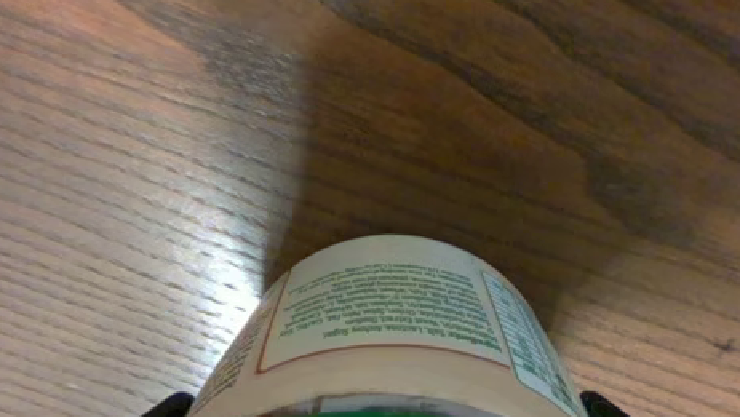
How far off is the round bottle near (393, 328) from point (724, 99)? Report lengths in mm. 80 millimeters
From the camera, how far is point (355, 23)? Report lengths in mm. 99 millimeters
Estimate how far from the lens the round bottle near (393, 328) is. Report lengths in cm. 7.3 centimeters
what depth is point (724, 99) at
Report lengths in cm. 10.0 centimeters
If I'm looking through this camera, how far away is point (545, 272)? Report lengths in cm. 11.2 centimeters
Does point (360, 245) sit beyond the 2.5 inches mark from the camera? yes
